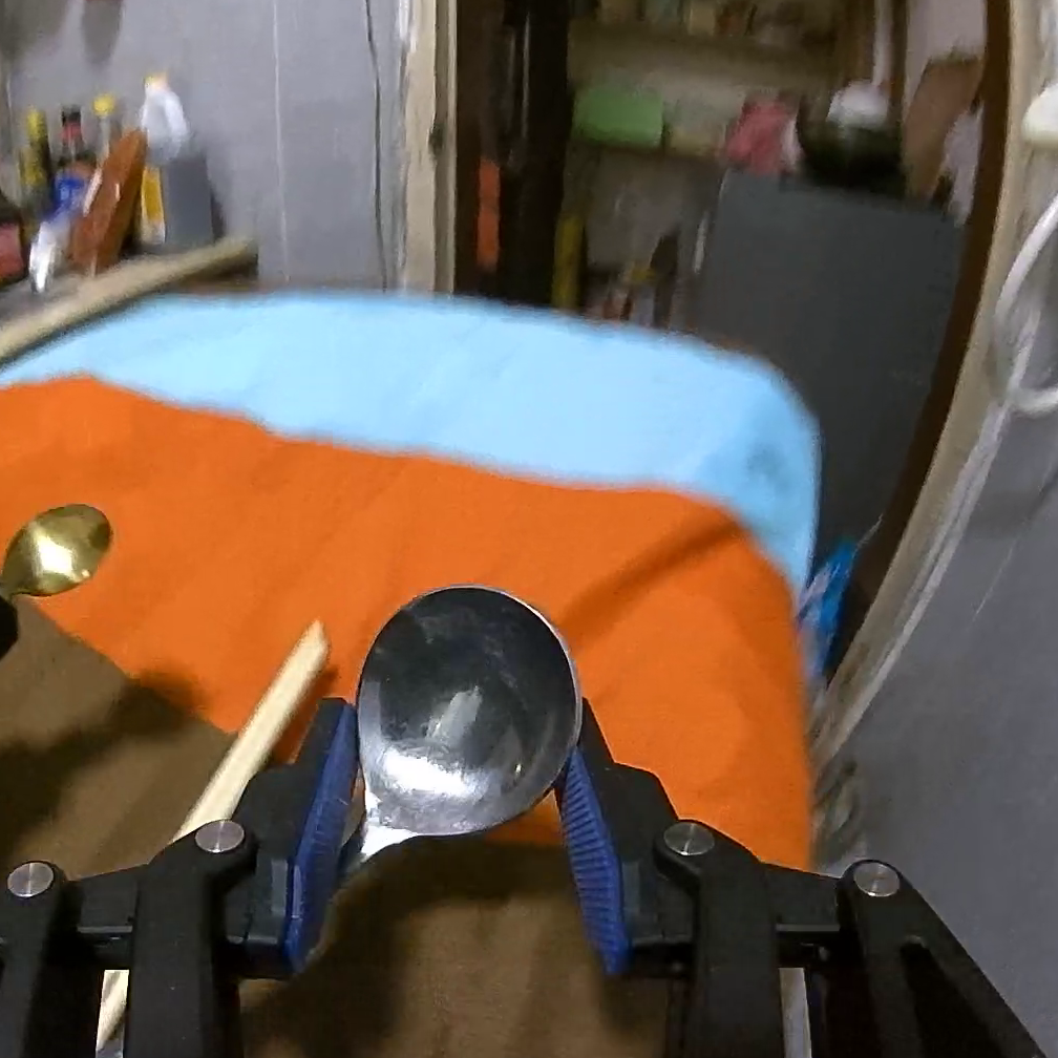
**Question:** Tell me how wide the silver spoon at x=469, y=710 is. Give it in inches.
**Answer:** 1.5 inches.

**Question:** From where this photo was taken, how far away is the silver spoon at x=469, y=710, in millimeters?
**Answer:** 110 millimeters.

